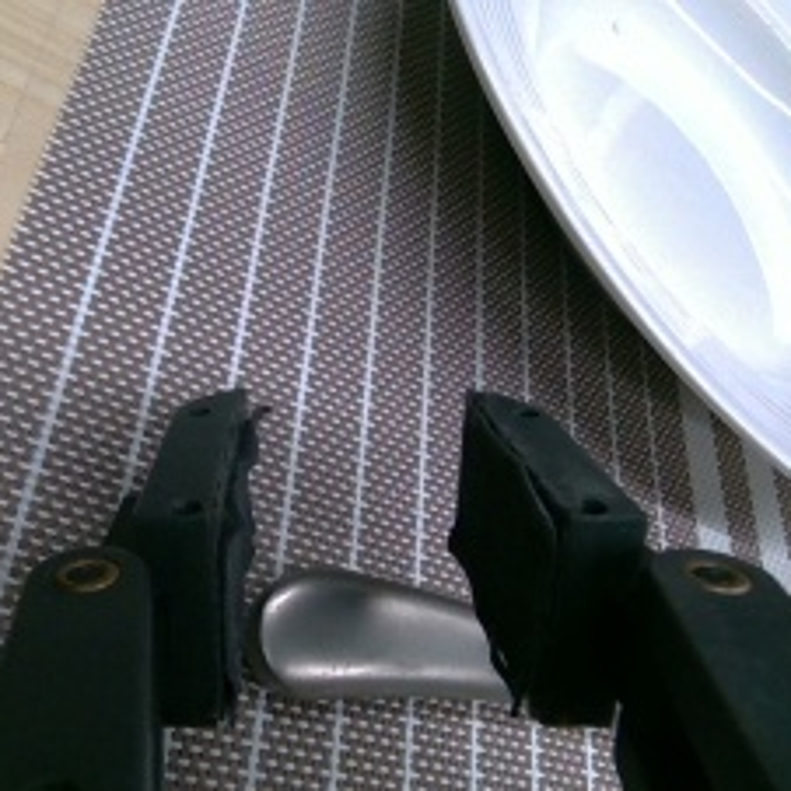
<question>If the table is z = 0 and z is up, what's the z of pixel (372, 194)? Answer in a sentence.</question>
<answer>Its height is 0.0 cm.</answer>
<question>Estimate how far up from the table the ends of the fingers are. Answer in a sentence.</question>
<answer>I'd estimate 1.8 cm.</answer>
